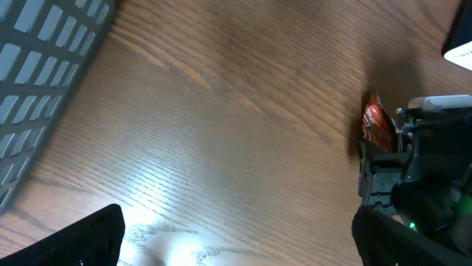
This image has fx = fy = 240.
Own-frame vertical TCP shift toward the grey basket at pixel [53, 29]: up
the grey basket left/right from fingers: 5.5 inches left
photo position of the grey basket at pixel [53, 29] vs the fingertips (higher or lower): higher
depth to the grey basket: 7.1 inches
